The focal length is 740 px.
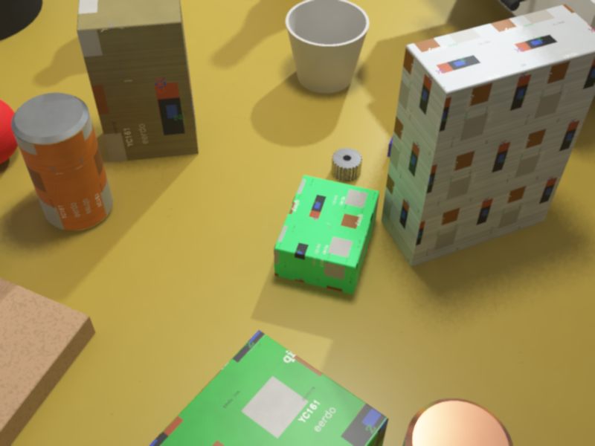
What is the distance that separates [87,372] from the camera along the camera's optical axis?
2.008ft

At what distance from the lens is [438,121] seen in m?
0.552

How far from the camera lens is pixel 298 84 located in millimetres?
857

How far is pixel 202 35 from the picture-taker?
91.8cm

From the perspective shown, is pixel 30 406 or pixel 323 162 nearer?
pixel 30 406

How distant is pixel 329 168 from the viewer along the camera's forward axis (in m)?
0.768

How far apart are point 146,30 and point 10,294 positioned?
0.260 metres

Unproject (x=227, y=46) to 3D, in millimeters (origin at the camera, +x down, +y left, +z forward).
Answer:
(-216, 86, 904)

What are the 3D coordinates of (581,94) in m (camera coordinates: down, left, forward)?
(-0.104, -0.229, 0.594)

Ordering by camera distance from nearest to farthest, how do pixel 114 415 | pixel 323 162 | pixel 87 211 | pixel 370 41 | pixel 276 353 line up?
pixel 276 353 → pixel 114 415 → pixel 87 211 → pixel 323 162 → pixel 370 41

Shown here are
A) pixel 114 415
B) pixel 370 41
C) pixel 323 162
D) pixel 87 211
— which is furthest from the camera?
pixel 370 41

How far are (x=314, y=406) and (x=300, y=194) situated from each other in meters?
0.229

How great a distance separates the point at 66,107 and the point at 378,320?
1.084 ft

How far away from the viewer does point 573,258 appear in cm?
69.3

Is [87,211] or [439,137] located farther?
[87,211]

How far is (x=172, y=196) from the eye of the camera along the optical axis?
74.1 centimetres

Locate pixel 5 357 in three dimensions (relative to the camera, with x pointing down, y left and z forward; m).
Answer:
(0.108, 0.233, 0.590)

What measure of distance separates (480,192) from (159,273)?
0.976 feet

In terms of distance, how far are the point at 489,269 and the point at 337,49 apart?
11.20 inches

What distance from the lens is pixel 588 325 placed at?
0.645m

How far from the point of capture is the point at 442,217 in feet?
2.112

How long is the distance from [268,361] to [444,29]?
556 mm
